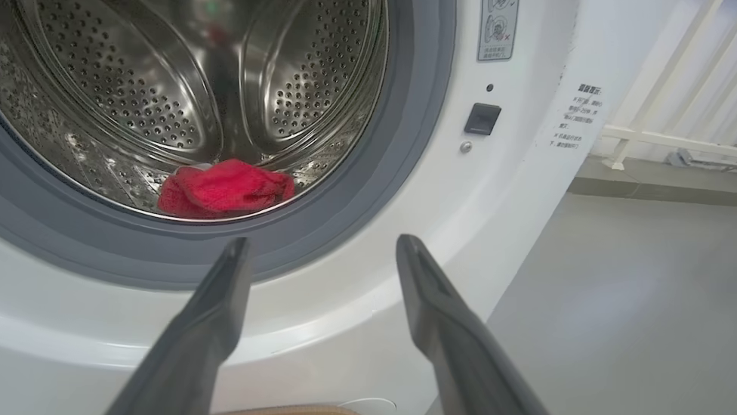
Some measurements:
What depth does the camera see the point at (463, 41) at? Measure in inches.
9.0 inches
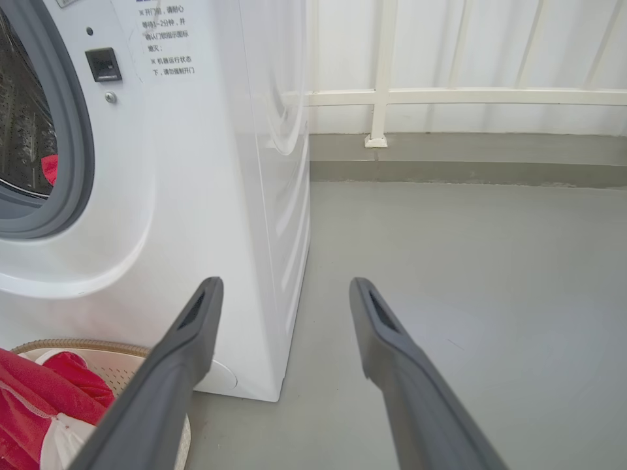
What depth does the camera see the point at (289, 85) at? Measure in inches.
15.0 inches
